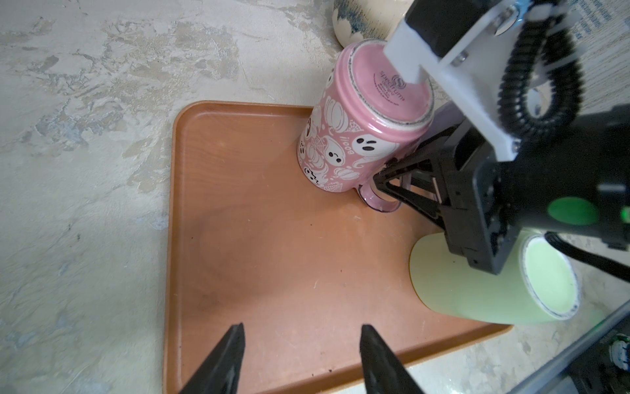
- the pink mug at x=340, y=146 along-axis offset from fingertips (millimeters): 116
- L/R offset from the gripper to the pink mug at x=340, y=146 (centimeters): right: 3.3
